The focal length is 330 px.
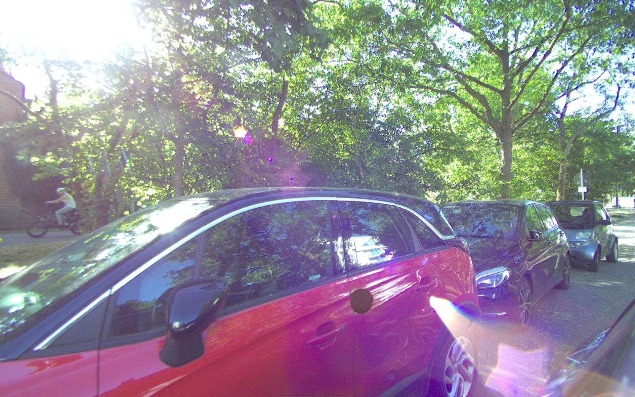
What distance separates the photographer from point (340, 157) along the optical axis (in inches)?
480

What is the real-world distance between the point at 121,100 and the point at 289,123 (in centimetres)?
630

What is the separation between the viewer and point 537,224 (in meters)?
4.91

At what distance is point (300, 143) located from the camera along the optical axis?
1080 cm

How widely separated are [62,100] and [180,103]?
930 cm

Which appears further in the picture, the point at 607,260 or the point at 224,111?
the point at 607,260

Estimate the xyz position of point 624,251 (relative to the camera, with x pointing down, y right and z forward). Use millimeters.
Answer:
(1605, 9189, 9691)

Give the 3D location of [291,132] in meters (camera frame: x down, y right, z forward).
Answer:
(-1.82, -0.67, 9.98)

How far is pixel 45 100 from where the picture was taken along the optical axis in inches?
426

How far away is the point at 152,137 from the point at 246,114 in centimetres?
449

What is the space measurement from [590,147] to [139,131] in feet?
97.5

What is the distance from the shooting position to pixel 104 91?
3.66 m

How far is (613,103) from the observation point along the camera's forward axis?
21284 millimetres

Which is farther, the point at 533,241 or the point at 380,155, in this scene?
the point at 380,155

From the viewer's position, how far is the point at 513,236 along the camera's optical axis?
13.9 ft

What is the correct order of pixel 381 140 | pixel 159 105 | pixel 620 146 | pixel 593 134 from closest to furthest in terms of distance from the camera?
pixel 159 105 → pixel 381 140 → pixel 593 134 → pixel 620 146

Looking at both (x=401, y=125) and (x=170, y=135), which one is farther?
(x=401, y=125)

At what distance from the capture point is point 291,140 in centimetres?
1074

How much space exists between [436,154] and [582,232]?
14.5 feet

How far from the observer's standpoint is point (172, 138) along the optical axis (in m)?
5.83

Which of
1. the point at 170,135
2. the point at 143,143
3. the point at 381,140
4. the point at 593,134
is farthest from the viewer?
the point at 593,134

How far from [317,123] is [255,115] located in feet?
13.5

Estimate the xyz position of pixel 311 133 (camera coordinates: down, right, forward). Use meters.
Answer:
(-1.92, -0.08, 10.75)
